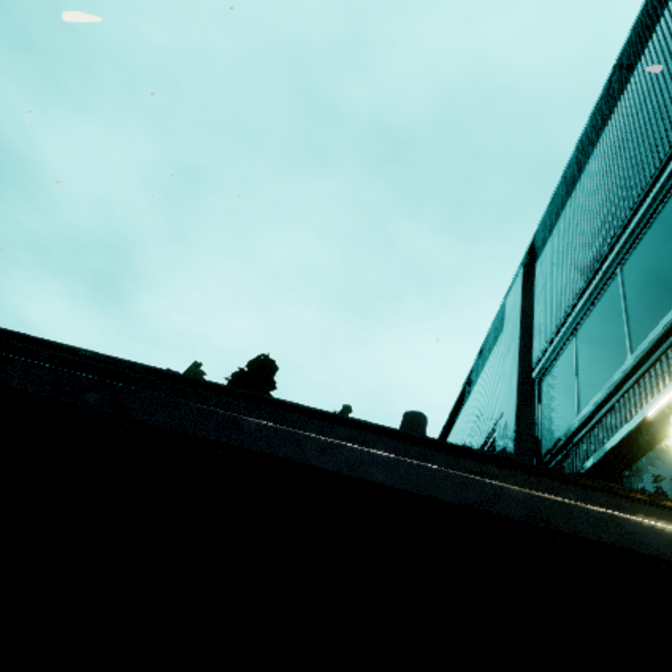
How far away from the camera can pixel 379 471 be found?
5.30 ft

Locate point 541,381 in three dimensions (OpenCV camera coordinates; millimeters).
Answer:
(3027, 672, 7245)

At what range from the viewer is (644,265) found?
4.94 m

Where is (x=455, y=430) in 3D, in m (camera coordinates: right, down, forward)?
(3.21, 2.51, 13.16)

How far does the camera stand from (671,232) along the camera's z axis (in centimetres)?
457

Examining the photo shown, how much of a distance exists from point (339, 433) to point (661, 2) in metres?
6.81

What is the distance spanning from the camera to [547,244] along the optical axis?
842 cm

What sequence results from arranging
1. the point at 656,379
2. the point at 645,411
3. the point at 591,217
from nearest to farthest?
the point at 645,411
the point at 656,379
the point at 591,217

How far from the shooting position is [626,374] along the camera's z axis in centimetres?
447

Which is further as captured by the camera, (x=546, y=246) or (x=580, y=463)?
(x=546, y=246)

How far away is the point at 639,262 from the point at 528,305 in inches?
128

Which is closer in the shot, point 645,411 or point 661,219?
point 645,411

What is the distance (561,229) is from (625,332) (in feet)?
10.8

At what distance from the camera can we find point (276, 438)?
1671mm

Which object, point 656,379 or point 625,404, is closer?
point 656,379

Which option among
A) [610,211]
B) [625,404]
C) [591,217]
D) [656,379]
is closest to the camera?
[656,379]

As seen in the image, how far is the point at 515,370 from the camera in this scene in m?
7.62

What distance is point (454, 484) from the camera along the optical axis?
1602 mm

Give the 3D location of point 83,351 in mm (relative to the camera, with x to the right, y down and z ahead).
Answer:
(-887, 57, 1845)

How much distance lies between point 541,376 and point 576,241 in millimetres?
1951

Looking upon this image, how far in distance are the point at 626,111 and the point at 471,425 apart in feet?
22.8

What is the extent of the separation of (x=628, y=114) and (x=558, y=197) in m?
1.79

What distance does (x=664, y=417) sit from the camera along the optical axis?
345 centimetres
